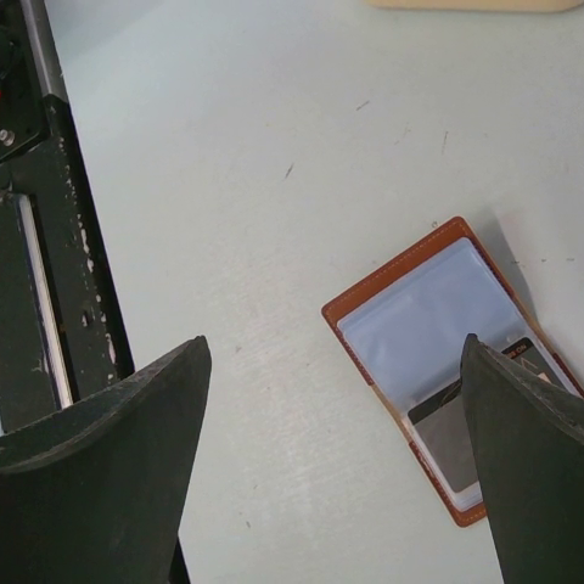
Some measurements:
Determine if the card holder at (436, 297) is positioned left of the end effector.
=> no
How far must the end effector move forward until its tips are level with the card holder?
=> ~11.5 centimeters
